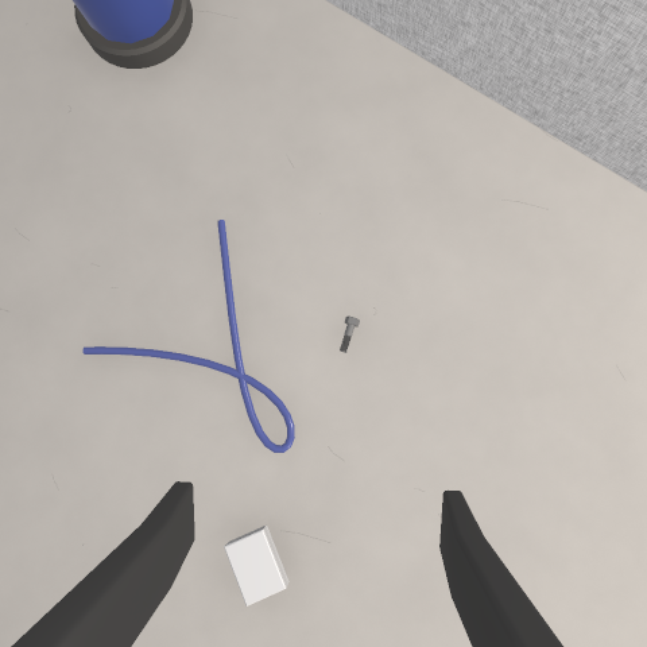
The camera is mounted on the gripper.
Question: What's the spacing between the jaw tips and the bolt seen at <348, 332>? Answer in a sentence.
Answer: The fingertips are 0.25 m from the bolt seen at <348, 332>.

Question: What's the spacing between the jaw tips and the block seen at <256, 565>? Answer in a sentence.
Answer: The fingertips are 0.24 m from the block seen at <256, 565>.

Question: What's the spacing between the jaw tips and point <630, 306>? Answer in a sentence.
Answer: The fingertips are 0.34 m from point <630, 306>.

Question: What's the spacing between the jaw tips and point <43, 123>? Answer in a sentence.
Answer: The fingertips are 0.43 m from point <43, 123>.

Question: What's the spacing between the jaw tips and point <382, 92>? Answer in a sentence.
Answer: The fingertips are 0.37 m from point <382, 92>.

